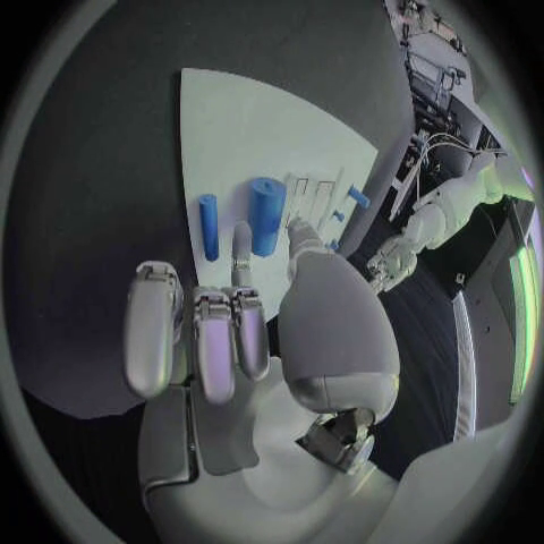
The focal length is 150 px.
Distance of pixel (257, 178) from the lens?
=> Roughly 13.9 cm.
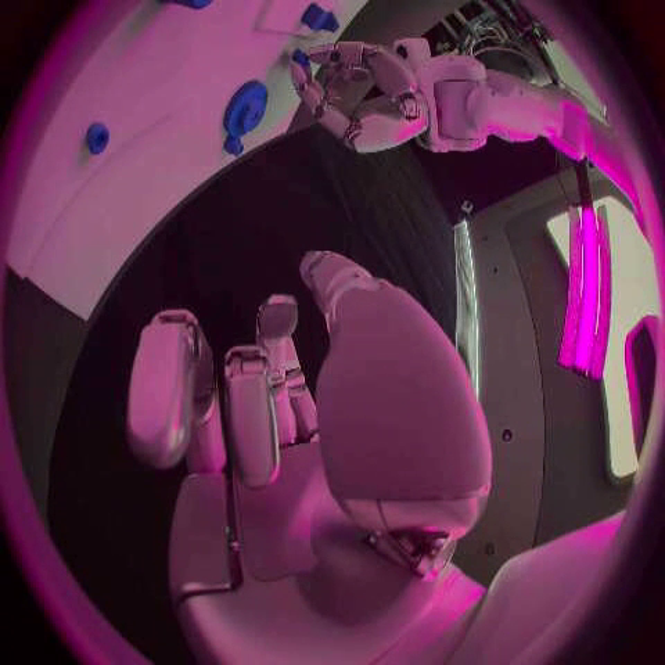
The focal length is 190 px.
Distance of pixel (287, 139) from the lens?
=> Roughly 29.5 cm.
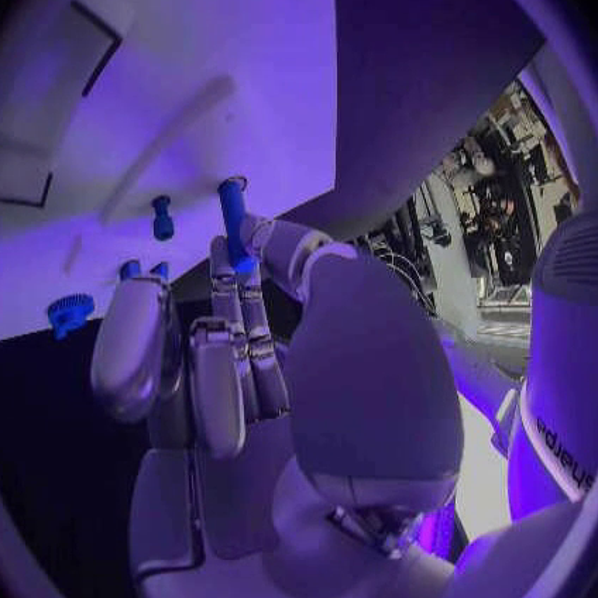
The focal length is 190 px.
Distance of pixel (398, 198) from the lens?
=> Roughly 36.1 cm.
